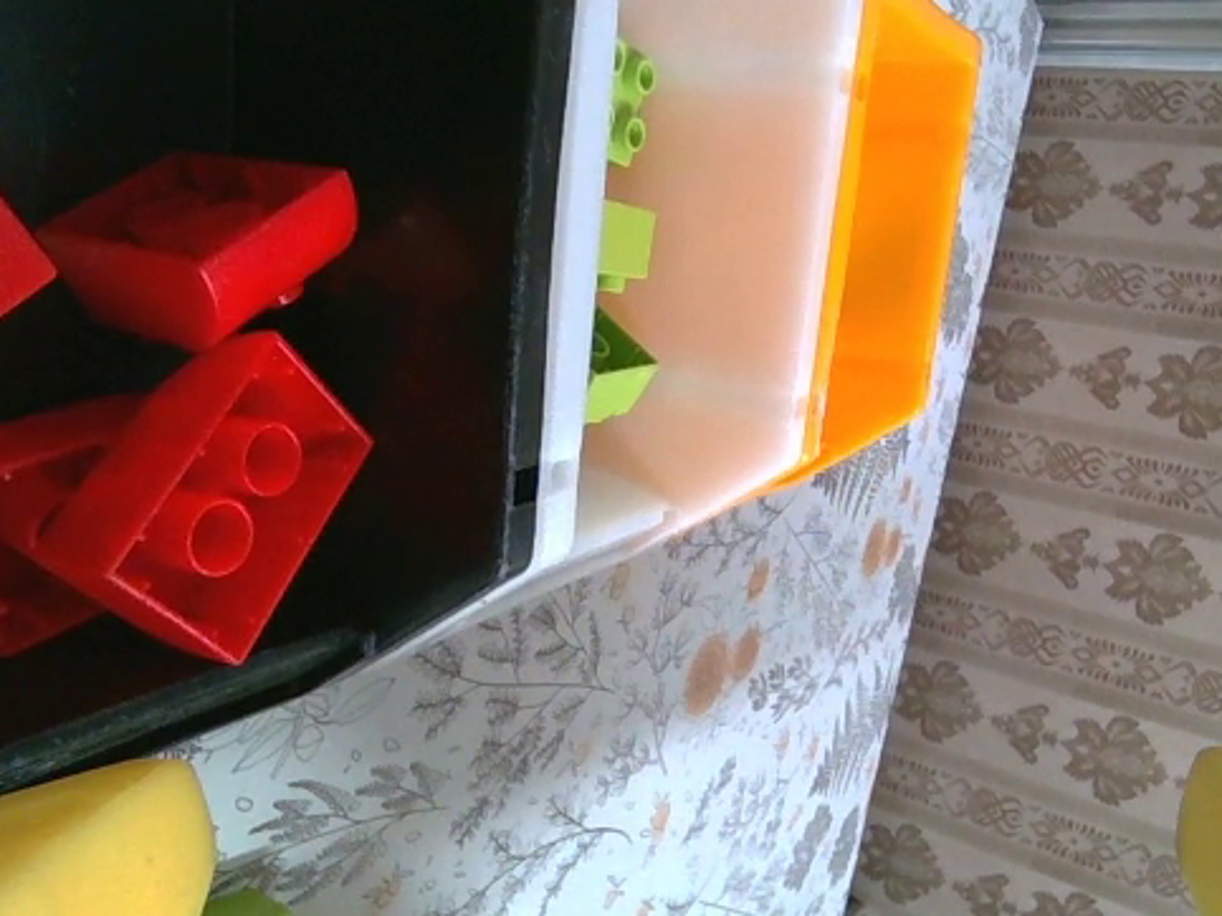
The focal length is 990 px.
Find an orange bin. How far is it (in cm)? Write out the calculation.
Position in the image: (917, 67)
Endpoints: (849, 454), (930, 0)
Size in the image = √((930 - 849)² + (454 - 0)²) = 461 px
Physical size ≈ 16.9 cm
Depth = focal length · physical size / size in the image = 990 · 16.9 / 461 = 36.3 cm
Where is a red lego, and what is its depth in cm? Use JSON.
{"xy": [175, 256], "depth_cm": 15.0}
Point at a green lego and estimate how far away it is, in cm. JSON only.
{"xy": [621, 365], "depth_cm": 27.2}
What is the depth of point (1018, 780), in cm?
76.9
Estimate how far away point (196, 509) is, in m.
0.16
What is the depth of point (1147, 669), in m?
0.73
